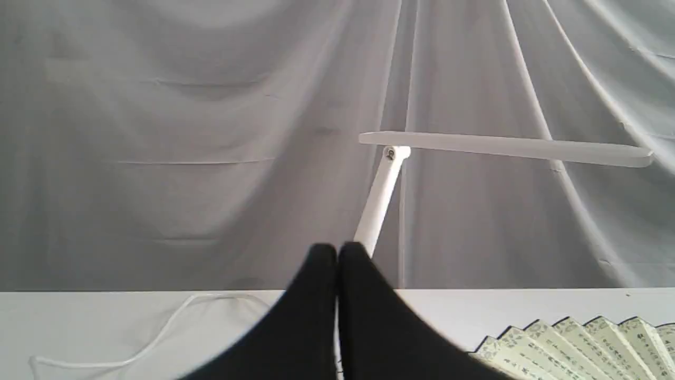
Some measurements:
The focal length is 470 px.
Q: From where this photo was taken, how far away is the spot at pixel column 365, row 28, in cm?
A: The spot at pixel column 365, row 28 sits about 143.0 cm away.
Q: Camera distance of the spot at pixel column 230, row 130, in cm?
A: About 146.6 cm.
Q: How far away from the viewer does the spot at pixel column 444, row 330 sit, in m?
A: About 0.729 m.
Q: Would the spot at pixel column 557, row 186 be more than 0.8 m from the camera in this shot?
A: yes
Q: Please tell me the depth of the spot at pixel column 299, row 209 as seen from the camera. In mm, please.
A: Somewhere near 1520 mm.
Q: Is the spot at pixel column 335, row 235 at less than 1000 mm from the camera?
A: no
